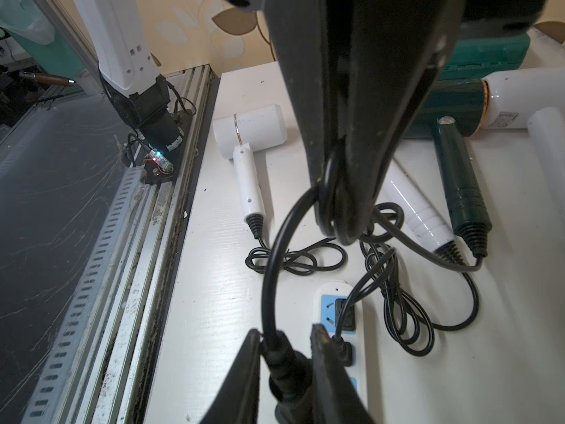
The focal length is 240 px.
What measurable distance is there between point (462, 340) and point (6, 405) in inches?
19.80

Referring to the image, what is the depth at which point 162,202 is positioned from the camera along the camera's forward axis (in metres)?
0.41

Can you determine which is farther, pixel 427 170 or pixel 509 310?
pixel 427 170

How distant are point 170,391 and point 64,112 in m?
0.77

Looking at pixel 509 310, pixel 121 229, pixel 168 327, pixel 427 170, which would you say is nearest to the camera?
pixel 509 310

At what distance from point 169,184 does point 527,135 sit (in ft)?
1.82

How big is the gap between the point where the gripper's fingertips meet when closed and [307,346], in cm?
18.0

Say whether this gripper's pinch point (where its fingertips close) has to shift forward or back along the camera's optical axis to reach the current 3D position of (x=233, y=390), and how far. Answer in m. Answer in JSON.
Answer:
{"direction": "back", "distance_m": 0.030}

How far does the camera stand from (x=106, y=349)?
0.29m

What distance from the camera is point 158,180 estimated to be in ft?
1.41

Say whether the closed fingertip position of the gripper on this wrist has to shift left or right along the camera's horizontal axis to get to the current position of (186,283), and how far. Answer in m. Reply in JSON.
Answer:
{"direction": "left", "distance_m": 0.129}

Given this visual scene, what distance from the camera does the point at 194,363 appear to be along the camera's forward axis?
0.27 metres

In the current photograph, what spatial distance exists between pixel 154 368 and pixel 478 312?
353 millimetres

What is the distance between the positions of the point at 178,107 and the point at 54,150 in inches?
12.25

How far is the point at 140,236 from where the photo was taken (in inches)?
14.84

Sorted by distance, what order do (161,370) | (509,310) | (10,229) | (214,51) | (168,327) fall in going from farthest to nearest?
1. (214,51)
2. (10,229)
3. (168,327)
4. (161,370)
5. (509,310)

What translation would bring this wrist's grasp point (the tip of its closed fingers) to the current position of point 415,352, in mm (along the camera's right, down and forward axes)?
(125, 74, 131)

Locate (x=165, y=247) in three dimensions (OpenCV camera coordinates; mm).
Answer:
(-177, 49, 357)

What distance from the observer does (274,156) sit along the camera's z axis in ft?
1.34

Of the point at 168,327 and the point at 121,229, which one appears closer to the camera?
the point at 168,327

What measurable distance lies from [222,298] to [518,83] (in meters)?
0.45

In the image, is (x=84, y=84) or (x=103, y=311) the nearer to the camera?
(x=103, y=311)

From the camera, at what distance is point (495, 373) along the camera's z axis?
0.21m

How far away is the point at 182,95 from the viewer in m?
0.58

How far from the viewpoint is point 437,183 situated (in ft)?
1.06

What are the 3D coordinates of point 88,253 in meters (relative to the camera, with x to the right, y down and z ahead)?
(-0.305, 0.061, 0.372)

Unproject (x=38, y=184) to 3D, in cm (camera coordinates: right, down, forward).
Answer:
(-51.3, -5.4, 49.4)
